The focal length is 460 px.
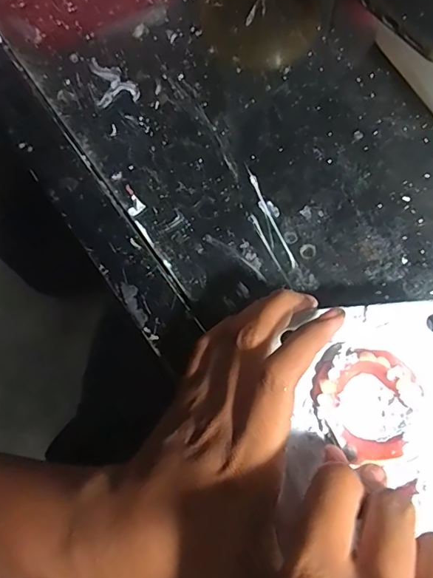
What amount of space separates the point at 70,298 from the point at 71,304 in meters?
0.014

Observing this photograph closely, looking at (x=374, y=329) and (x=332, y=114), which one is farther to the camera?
(x=332, y=114)

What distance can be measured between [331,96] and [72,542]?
0.317m

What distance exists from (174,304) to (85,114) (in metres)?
0.150

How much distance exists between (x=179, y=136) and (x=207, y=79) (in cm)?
4.9

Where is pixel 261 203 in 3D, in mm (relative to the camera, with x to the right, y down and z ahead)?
(32, -59, 314)

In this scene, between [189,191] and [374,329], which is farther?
[189,191]

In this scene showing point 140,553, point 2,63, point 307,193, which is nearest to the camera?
point 140,553

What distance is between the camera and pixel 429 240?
29.9cm

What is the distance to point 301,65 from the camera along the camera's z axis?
330 millimetres

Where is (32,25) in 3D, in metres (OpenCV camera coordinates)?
(-0.134, -0.195, 0.351)

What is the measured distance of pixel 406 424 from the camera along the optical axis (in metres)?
0.243

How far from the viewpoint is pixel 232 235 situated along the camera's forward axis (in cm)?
31.1

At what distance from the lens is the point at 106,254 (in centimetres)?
31.6

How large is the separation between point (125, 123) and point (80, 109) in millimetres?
34

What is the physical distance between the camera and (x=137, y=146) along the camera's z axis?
32.6 cm

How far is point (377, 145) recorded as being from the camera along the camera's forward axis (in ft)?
1.033

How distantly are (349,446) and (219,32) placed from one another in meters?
0.299

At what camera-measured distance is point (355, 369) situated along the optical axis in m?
0.248

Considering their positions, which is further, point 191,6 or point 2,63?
point 2,63

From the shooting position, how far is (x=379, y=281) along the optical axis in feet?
0.977

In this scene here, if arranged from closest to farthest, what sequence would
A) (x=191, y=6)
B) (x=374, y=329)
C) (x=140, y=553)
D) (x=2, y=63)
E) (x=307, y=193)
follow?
(x=140, y=553), (x=374, y=329), (x=307, y=193), (x=191, y=6), (x=2, y=63)

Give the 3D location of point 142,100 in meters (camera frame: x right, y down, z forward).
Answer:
(-0.052, -0.135, 0.333)
